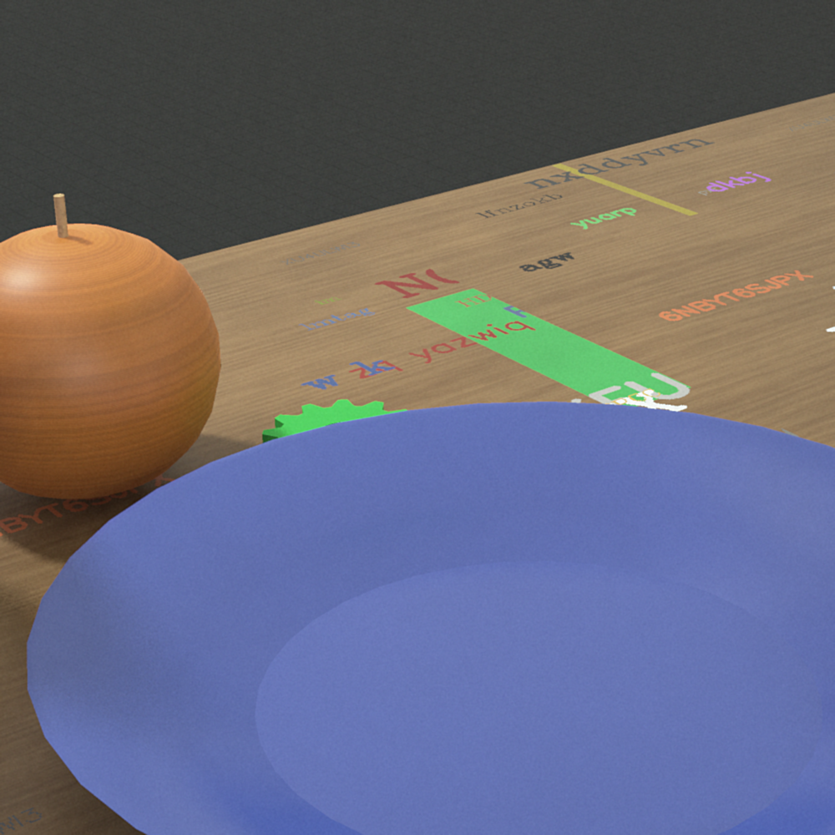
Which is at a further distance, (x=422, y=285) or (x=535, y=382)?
(x=422, y=285)

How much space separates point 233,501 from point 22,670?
6.0 centimetres

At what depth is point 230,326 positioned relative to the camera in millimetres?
608

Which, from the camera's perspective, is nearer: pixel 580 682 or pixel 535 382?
pixel 580 682

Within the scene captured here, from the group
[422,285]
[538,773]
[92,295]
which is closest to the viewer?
[538,773]

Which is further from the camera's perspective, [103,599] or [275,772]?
[103,599]

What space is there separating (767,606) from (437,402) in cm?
14.2

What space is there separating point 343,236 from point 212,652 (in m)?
0.280

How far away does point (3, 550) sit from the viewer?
1.585 feet

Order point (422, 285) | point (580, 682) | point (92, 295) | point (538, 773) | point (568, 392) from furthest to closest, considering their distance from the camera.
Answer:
point (422, 285) → point (568, 392) → point (92, 295) → point (580, 682) → point (538, 773)

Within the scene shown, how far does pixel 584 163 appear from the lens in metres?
0.744

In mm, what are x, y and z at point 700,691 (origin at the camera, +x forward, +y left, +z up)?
(411, -57, -55)

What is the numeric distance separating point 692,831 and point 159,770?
97mm

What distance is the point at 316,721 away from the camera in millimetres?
405

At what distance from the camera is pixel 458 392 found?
1.835ft

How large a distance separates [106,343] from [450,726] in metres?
0.130

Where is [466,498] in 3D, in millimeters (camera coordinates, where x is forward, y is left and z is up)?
(474, -11, -19)

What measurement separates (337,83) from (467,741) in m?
2.858

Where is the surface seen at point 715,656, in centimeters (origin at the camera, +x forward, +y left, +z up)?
(42.3, -6.1, -4.9)

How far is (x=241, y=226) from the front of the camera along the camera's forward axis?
258.1 centimetres

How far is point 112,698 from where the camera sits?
390 mm

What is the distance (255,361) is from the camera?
583 millimetres

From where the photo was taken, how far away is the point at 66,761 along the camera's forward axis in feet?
1.175
